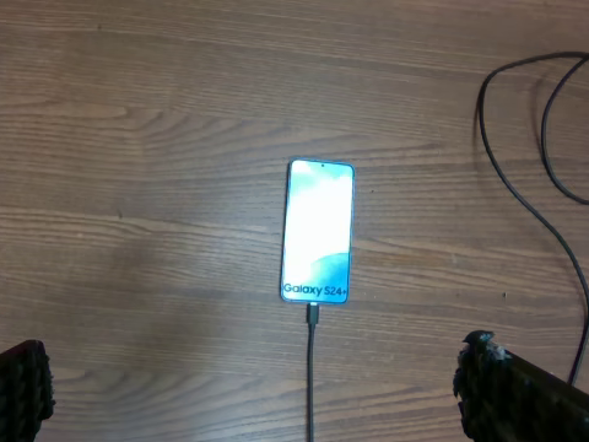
Lateral offset direction of the phone relative to the TCP: left or right?
Confirmed: right.
Does the TCP fall short of the phone after 21 cm along its heading? (yes/no)
yes
